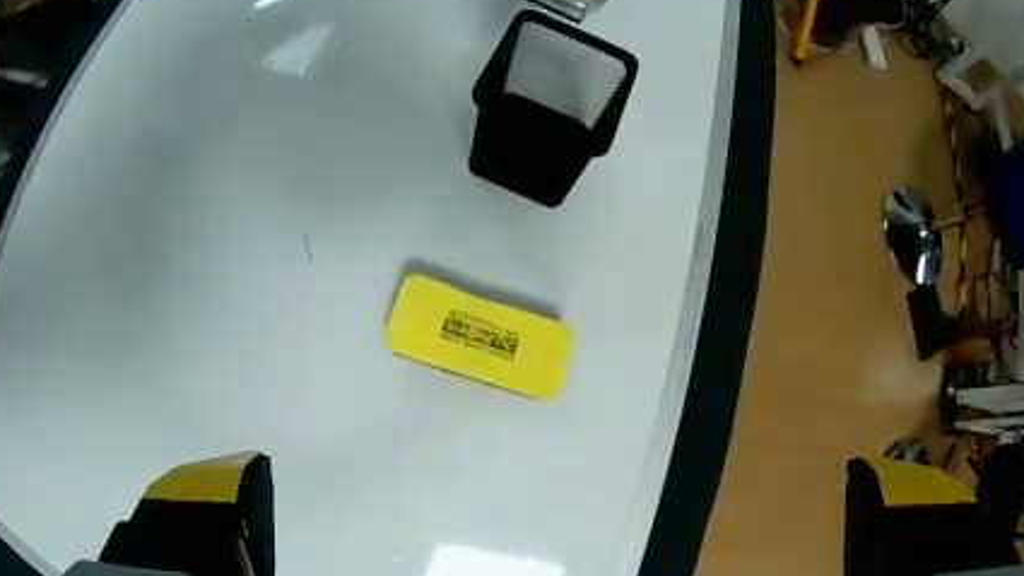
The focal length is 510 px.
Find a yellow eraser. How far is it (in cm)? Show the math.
Position in the image: (485, 341)
Endpoints: (394, 309), (566, 367)
Apparent size = sqrt((566 - 394)^2 + (367 - 309)^2) = 182 px
Actual size: about 10.8 cm
Distance from the camera = focal length * actual size / apparent size = 510 * 10.8 / 182 = 30.3 cm
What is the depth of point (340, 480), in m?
0.28
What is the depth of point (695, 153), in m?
0.40
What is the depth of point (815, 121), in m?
1.52
